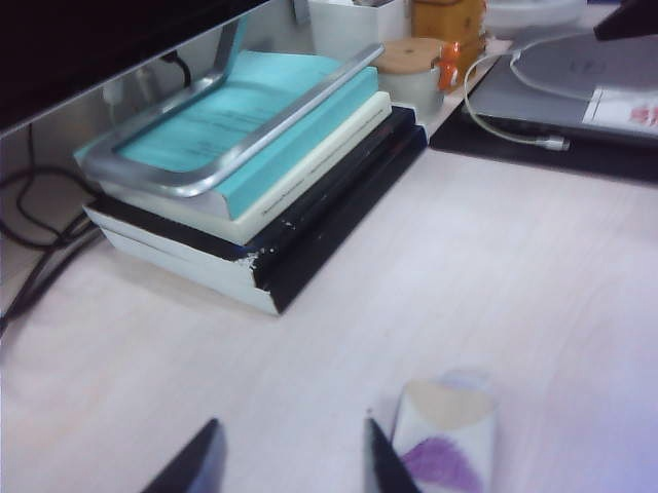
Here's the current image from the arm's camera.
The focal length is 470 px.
what is distance of the packet located at [447, 437] to the camera
9.8 inches
what is distance of the surface at [621, 463] to the camera
10.0 inches
what is distance of the surface at [642, 60] to the camera
23.3 inches
what is distance of the surface at [549, 345] to the camera
12.5 inches
